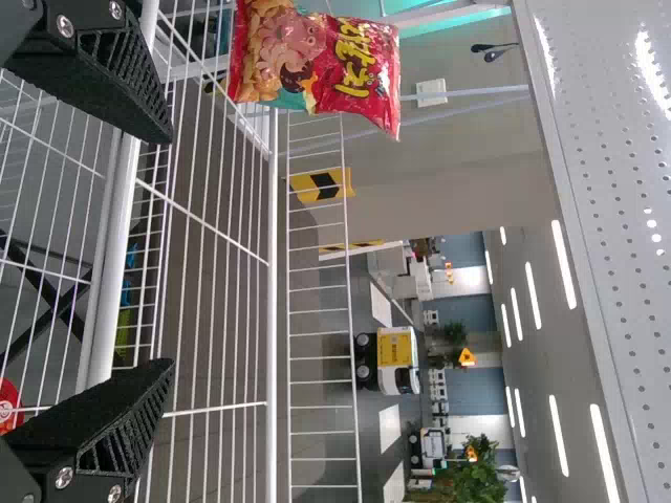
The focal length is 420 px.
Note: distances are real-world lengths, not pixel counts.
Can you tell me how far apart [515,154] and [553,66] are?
1.090m

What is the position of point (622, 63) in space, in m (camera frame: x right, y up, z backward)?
(0.331, 0.219, -0.480)

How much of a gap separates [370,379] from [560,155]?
4.463m

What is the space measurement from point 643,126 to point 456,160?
1141mm

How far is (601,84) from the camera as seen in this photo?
47.9cm

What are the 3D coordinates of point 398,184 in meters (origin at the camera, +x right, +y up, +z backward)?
(0.238, 0.261, -1.682)

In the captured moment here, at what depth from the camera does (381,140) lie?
5.551 feet

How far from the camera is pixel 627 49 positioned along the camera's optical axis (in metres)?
0.483

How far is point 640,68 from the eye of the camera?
473mm

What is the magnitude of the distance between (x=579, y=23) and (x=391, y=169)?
113.7 cm

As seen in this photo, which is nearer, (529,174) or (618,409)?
(618,409)

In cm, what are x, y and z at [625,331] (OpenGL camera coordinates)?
(27.9, -8.1, -40.1)

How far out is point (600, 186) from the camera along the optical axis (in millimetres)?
447

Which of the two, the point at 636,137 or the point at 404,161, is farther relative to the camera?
the point at 404,161

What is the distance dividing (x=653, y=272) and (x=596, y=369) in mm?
114

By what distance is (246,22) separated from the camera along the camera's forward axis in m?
0.497

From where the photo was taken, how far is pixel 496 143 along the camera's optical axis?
5.076 ft

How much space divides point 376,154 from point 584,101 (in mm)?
1228

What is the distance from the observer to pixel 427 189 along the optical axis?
1.723 metres

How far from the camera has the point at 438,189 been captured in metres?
1.728

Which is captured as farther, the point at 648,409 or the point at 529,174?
the point at 529,174
